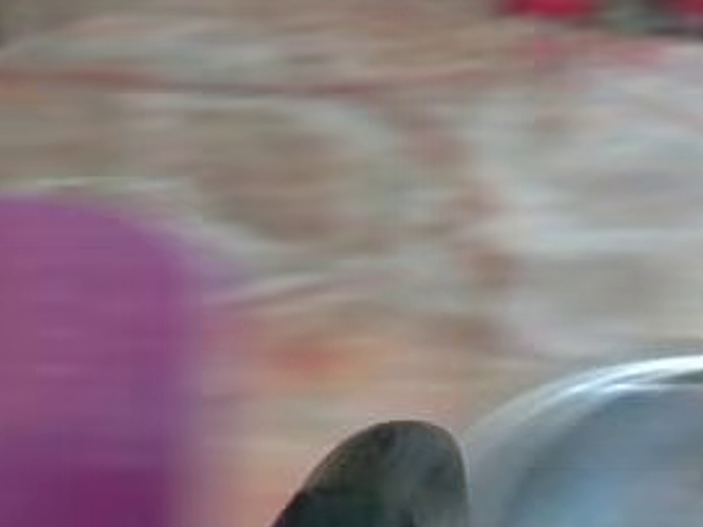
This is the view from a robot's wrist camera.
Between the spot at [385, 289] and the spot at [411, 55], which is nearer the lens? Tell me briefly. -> The closer one is the spot at [385, 289].
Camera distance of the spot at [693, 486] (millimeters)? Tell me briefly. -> Looks like 198 millimetres.
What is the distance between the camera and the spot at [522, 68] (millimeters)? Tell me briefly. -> Roughly 700 millimetres.
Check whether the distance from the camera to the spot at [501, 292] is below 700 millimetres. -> yes
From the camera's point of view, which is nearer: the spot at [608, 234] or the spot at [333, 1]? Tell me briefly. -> The spot at [608, 234].
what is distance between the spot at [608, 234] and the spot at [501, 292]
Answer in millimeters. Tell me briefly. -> Just about 80 millimetres.
